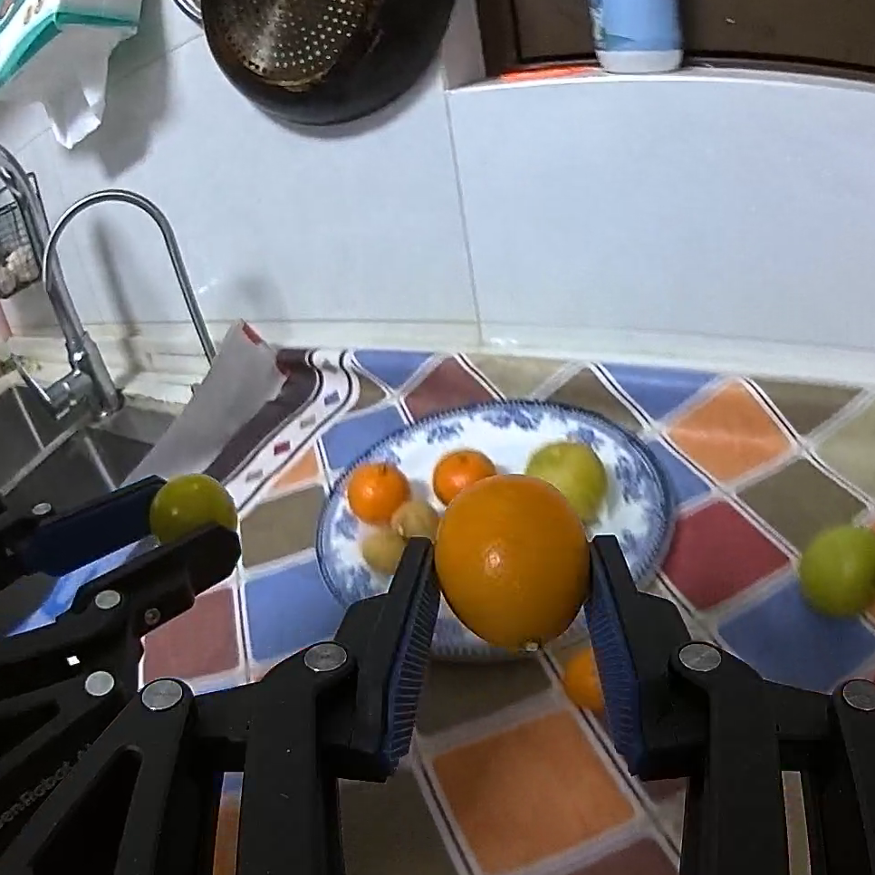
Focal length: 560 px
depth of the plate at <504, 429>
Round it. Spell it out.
forty-one centimetres
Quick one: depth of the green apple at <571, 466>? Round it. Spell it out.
thirty-one centimetres
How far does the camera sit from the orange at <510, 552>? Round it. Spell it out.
ten centimetres
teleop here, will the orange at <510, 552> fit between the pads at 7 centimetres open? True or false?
true
